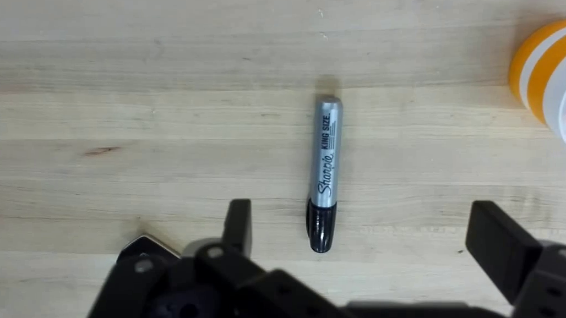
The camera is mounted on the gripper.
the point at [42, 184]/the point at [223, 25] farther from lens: the point at [42, 184]
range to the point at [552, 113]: 233mm
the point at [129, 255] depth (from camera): 384mm
